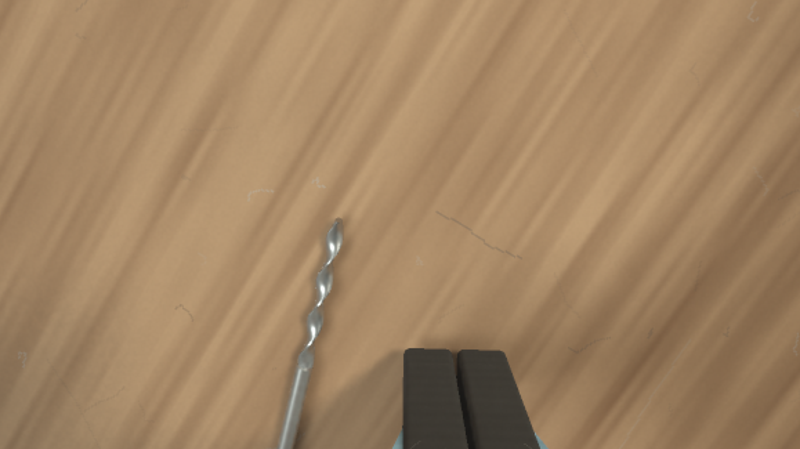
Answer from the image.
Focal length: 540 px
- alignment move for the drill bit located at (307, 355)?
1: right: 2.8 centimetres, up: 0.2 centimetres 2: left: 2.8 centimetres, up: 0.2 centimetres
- 2
